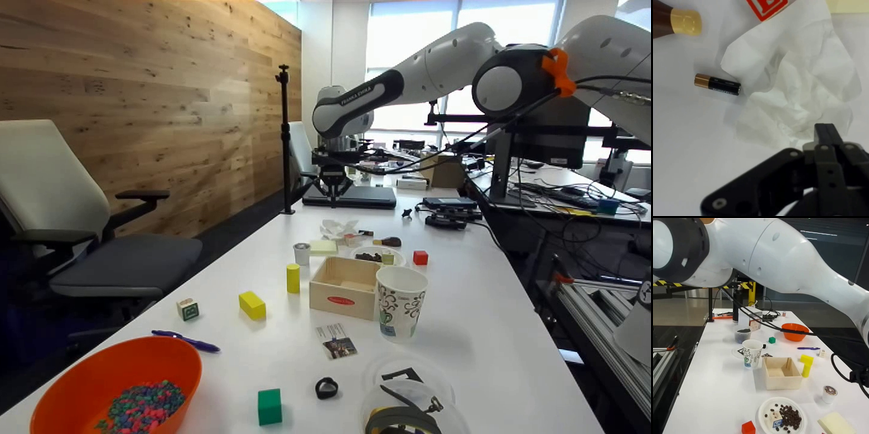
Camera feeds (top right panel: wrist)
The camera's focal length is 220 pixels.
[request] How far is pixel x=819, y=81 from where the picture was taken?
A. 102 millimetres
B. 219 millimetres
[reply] B.
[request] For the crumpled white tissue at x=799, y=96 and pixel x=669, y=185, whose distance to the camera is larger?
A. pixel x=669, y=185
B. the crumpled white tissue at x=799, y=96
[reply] A.
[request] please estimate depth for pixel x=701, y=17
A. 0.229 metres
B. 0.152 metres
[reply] A.
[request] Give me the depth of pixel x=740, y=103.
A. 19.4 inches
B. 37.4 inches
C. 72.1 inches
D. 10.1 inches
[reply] D.
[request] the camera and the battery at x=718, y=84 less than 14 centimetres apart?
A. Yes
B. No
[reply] B.
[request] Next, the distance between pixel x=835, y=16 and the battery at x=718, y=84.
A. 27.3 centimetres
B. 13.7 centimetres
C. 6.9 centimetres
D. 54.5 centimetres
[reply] B.
